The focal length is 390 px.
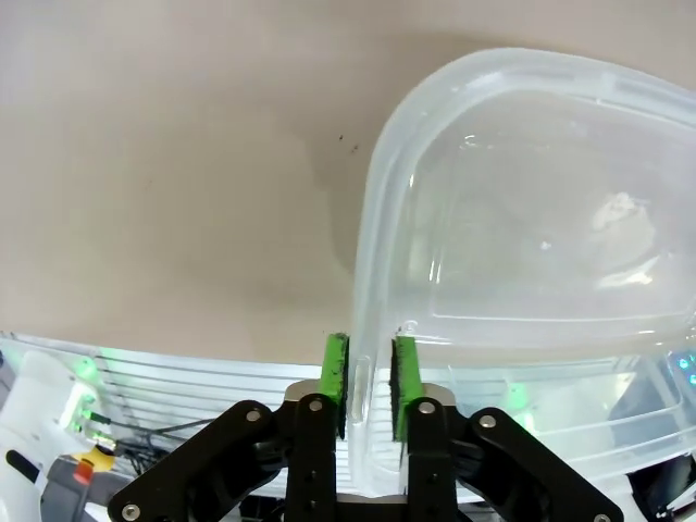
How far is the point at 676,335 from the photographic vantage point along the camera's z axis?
240mm

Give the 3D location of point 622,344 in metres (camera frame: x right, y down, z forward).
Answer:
(0.204, 0.058, 0.240)

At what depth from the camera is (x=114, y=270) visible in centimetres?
22.0

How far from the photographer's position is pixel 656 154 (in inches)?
6.45

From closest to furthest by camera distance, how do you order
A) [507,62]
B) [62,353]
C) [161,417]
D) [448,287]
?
[507,62] → [448,287] → [62,353] → [161,417]

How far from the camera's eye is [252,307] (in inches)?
9.21

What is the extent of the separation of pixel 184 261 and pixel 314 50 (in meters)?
0.14

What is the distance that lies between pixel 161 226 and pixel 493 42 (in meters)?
0.19

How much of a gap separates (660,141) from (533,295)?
120mm

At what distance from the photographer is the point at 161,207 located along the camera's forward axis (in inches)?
7.71

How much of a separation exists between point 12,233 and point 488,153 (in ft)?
0.99

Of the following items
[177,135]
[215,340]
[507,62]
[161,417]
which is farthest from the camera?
[161,417]

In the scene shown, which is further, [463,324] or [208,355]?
[208,355]

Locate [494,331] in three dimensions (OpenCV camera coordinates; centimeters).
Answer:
(9.0, 4.0, 23.0)

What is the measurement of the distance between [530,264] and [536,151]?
0.07m

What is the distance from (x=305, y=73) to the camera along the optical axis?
159 mm

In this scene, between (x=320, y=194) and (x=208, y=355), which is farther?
(x=208, y=355)

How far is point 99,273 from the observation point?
0.22 m

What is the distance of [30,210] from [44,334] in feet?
0.42

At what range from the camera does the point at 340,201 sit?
7.65 inches

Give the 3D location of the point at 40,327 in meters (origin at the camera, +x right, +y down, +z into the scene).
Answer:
(-0.257, 0.051, 0.257)

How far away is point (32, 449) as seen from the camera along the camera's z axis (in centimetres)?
38.0
